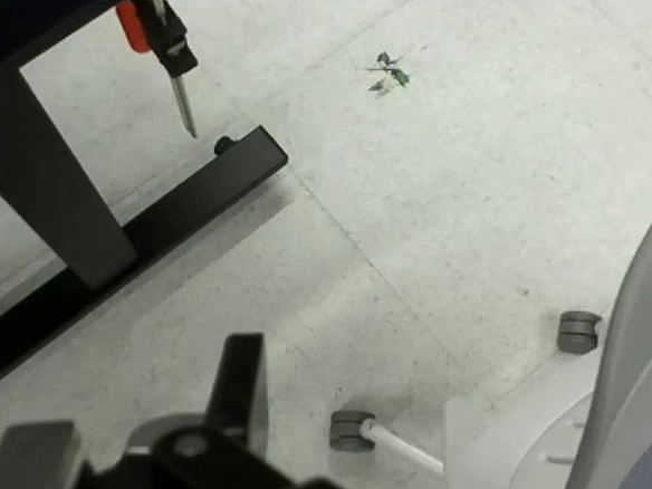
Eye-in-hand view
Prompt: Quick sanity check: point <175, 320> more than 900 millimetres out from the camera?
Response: yes

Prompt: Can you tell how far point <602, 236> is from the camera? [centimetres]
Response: Estimated at 130.2 centimetres.

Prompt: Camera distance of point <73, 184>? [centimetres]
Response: The depth is 86.8 centimetres.

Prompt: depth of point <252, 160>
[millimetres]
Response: Somewhere near 1253 millimetres.

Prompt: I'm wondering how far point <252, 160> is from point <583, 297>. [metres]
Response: I'd say 0.555 metres.

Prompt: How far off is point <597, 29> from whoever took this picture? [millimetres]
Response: 1420 millimetres or so.

